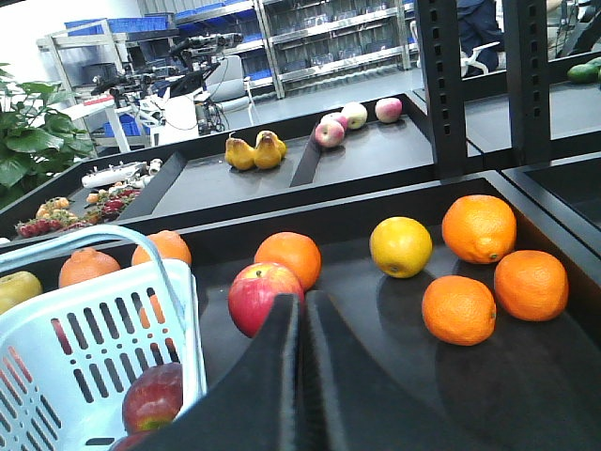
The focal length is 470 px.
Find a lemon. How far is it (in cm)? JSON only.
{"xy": [399, 240], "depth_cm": 61.7}
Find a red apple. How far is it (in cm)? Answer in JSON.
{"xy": [389, 107], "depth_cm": 144.3}
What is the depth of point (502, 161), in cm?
84.9
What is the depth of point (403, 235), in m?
0.62
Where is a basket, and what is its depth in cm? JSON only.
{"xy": [76, 343], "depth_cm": 52.2}
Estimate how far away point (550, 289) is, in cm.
48.8
